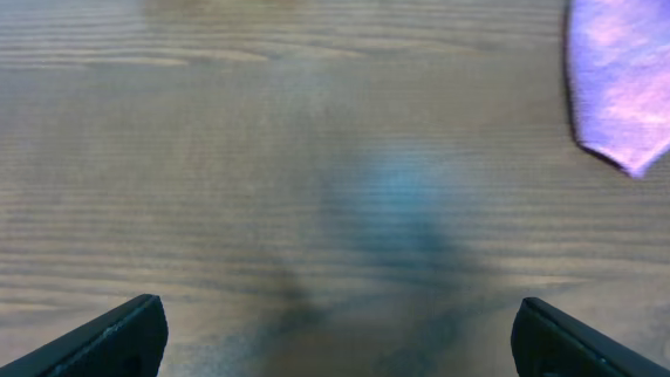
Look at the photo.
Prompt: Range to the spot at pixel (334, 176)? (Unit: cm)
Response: about 23.3 cm

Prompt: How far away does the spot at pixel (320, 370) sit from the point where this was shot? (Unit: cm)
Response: about 17.8 cm

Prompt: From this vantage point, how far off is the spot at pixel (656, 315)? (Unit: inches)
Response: about 7.3 in

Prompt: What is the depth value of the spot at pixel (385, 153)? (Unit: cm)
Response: about 24.1 cm

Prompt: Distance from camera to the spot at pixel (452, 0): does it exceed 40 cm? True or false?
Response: false

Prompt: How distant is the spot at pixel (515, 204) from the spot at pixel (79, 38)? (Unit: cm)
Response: about 35.4 cm

